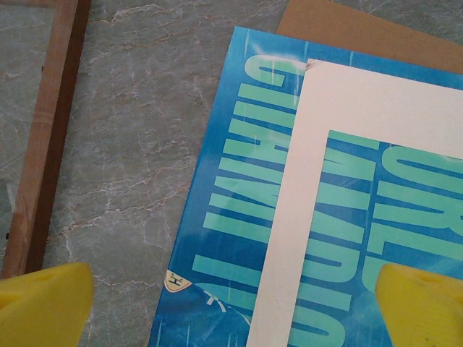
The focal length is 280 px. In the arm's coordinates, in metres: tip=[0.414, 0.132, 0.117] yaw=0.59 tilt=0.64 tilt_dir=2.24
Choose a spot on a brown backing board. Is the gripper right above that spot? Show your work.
Brown backing board: pixel (340, 30)
Going straight down, the gripper lands at: (243, 250)
Error right in the picture ≈ 0.075 m
Error up in the picture ≈ 0.160 m
Picture right, in the arm's axes = (cos(yaw), sin(yaw)) = (cos(0.59), sin(0.59)) = (0.831, 0.556)
Picture up, in the arm's axes = (-sin(yaw), cos(yaw)) = (-0.556, 0.831)
Move = error right * picture right + error up * picture up = 0.075 * (0.831, 0.556) + 0.160 * (-0.556, 0.831) = (-0.027, 0.175) m
Goal = tip + move = (0.414, 0.132) + (-0.027, 0.175) = (0.387, 0.307) m
Length of the move = sqrt((-0.027)^2 + 0.175^2) = 0.177 m
Lined up (within 0.02 m)? 0.177 >= 0.02, so no
